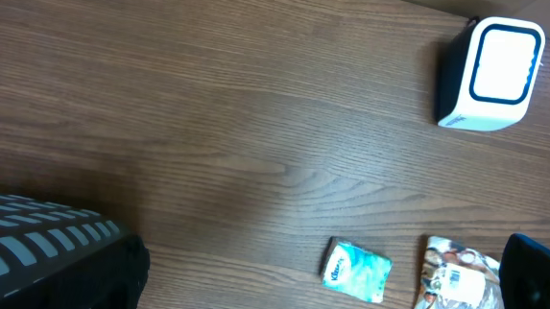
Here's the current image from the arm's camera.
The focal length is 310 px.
(1) How far must the jaws travel forward to reach the level of the teal packet?
A) 19.3 cm
B) 34.3 cm
C) 10.8 cm
Solution: A)
(2) What horizontal-and-vertical displacement aligns the gripper with the teal packet?
A) left by 6.0 cm, up by 22.1 cm
B) right by 6.0 cm, up by 22.1 cm
C) left by 6.0 cm, down by 22.1 cm
D) right by 6.0 cm, down by 22.1 cm
Solution: D)
